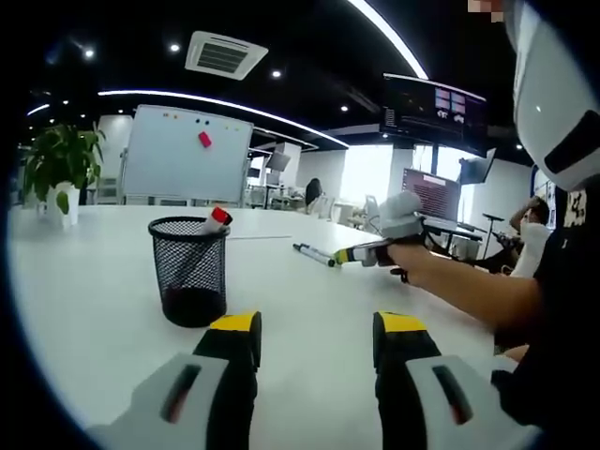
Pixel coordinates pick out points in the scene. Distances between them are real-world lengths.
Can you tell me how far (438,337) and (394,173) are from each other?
5064mm

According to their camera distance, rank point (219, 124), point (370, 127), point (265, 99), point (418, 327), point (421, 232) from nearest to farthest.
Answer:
point (418, 327) < point (421, 232) < point (219, 124) < point (265, 99) < point (370, 127)

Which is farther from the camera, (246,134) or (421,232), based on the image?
(246,134)

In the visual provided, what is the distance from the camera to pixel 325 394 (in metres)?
0.116

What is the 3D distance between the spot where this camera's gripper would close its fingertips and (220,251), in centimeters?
10.2

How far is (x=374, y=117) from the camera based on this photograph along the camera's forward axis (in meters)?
4.069

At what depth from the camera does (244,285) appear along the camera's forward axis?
10.81 inches

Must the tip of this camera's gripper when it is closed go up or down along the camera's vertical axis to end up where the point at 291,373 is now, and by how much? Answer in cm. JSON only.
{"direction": "down", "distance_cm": 7.3}

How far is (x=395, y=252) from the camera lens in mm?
308

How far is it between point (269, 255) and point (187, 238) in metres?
0.290

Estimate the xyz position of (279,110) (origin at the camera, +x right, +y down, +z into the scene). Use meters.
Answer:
(-0.774, -2.766, 4.009)

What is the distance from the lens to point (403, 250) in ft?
0.978

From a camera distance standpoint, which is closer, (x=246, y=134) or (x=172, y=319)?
(x=172, y=319)

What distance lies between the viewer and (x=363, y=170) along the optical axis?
17.058 feet

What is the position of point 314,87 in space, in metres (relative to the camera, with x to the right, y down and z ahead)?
(0.029, -2.582, 2.978)

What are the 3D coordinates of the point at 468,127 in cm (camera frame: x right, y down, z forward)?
(79.3, -51.3, 68.0)

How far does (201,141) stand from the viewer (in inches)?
42.68

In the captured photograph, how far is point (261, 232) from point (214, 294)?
0.458 meters

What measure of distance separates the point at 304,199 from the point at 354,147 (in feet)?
9.030

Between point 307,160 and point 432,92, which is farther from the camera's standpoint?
point 307,160

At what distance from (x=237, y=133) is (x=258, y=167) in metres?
5.269

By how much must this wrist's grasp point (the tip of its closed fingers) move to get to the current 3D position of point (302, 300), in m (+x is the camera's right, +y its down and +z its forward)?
(-0.012, 0.050, 0.139)

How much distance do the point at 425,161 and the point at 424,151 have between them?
27.7 cm

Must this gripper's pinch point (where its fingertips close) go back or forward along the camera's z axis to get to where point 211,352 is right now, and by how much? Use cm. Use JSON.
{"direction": "back", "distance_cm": 6.0}

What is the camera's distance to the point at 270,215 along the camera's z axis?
1.009 meters

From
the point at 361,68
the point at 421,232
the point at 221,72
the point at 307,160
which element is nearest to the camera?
the point at 421,232

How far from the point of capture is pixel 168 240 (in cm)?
13.4
